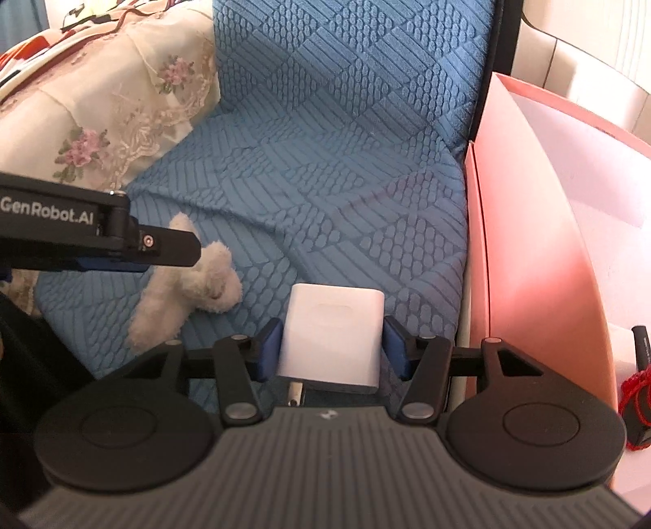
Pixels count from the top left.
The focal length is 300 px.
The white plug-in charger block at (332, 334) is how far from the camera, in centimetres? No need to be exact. 11 centimetres
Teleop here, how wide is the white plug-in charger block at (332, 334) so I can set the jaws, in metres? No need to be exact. 0.04 metres
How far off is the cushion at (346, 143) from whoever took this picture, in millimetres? 340 millimetres
